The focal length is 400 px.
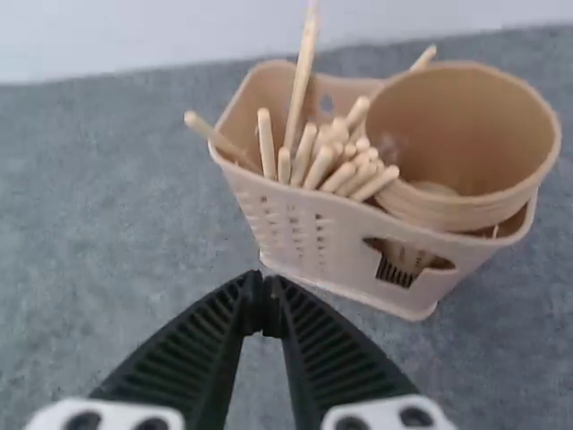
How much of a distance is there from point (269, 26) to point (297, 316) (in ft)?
1.286

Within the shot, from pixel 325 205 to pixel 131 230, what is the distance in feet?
0.763

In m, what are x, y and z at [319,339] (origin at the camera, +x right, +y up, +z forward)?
(0.006, -0.030, 0.099)

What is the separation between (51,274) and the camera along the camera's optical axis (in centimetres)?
34.4

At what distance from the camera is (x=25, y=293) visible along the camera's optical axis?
0.337 m

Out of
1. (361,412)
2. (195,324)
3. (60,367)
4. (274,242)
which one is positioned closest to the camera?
(361,412)

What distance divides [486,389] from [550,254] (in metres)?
0.119

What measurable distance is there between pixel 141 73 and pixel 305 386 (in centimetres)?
45.4

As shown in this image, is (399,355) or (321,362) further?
(399,355)

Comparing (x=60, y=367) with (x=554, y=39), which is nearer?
(x=60, y=367)

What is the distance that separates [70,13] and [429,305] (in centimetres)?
42.7

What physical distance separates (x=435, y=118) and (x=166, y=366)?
176 millimetres

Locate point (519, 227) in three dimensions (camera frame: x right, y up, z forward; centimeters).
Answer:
(9.5, -0.5, 17.1)

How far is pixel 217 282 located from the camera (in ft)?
1.080

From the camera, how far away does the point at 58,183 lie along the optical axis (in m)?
0.389

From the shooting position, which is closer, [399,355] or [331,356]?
[331,356]

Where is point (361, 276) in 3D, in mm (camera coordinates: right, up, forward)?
(44, -40, 267)

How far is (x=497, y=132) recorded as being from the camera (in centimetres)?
19.3

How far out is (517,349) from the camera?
0.288 metres

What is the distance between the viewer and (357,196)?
182mm

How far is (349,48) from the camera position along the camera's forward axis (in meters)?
0.450

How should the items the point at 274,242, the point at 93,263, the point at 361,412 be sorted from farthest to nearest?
1. the point at 93,263
2. the point at 274,242
3. the point at 361,412

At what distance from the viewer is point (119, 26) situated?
41.5cm
